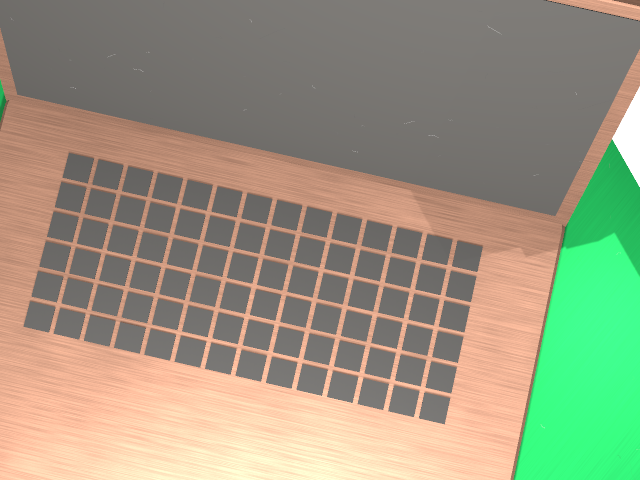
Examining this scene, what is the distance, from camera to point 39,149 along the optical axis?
821 millimetres

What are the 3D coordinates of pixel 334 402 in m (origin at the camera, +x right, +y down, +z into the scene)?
(0.009, 0.098, 0.799)

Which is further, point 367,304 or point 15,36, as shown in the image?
point 367,304

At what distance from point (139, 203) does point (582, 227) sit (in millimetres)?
277

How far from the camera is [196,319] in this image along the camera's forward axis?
80.5cm

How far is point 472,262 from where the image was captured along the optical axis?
0.81m

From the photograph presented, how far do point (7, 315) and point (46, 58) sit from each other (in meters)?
0.16

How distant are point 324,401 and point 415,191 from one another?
141 mm

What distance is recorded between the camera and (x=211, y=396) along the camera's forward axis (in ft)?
2.62

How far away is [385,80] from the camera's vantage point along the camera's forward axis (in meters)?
0.72

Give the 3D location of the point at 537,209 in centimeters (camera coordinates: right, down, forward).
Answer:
(13.2, -1.9, 80.3)

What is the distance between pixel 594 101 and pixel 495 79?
53 mm

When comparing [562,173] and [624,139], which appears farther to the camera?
[624,139]

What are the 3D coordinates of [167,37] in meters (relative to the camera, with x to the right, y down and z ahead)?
(-0.084, -0.111, 0.725)

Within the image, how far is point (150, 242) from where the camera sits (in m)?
0.81

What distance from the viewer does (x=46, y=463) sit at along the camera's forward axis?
2.605 ft

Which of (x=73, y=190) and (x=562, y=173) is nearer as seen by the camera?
(x=562, y=173)

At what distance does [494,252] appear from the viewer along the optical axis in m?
0.81

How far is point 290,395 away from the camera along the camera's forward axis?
0.80 metres

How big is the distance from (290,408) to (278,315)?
0.06 m

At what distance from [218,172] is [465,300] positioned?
0.17m
